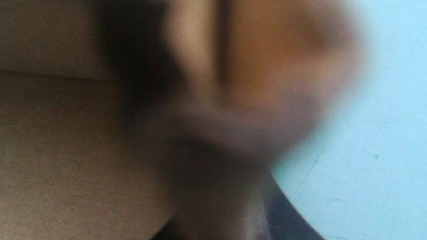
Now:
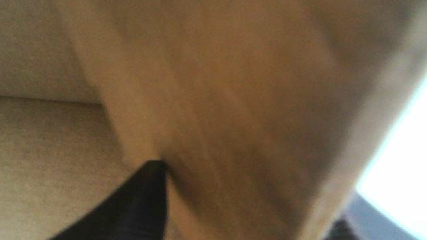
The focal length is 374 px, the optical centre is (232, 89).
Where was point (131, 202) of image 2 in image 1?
on the gripper
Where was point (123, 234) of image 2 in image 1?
on the gripper
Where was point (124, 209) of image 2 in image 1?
on the gripper
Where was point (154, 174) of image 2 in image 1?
on the gripper
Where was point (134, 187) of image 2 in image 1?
on the gripper
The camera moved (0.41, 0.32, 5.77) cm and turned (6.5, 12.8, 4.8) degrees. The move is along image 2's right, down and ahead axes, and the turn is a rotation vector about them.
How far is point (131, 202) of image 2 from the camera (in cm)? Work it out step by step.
Same point in image 1: it moves with the camera, so can't triangulate
Estimated depth: about 9.1 cm
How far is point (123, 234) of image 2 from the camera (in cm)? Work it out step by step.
Same point in image 1: it moves with the camera, so can't triangulate
Estimated depth: about 7.9 cm
